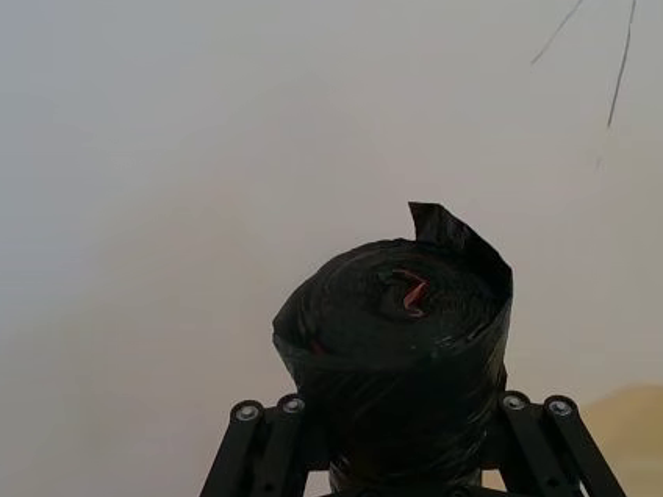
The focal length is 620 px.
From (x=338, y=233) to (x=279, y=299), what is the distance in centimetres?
4.5

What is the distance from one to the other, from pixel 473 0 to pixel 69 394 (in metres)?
0.262

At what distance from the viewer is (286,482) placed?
0.455ft

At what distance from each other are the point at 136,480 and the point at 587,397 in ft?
1.155

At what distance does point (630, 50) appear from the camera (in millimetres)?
370

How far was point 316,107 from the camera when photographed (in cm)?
28.6

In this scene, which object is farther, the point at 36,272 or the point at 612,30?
the point at 612,30

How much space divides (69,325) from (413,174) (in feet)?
0.588

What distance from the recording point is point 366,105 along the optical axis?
0.978ft

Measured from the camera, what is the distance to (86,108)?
242mm

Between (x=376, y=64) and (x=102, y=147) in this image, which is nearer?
(x=102, y=147)

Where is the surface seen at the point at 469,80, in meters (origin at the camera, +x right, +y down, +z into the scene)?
(0.072, -0.087, 0.321)

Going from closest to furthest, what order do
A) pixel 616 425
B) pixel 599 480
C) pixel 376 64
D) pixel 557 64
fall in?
pixel 599 480, pixel 376 64, pixel 557 64, pixel 616 425

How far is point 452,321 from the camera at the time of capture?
0.453ft

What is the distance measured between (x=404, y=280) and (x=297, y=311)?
1.07 inches

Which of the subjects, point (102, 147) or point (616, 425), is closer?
point (102, 147)

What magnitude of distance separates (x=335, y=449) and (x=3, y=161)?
0.167 meters

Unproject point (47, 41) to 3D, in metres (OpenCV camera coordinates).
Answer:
(-0.099, -0.072, 0.229)

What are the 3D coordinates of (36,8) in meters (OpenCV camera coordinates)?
(-0.100, -0.081, 0.224)

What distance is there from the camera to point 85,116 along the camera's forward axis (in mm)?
242

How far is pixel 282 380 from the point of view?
12.74 inches

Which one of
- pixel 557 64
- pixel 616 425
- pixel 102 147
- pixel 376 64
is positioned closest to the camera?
pixel 102 147

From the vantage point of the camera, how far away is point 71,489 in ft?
0.905
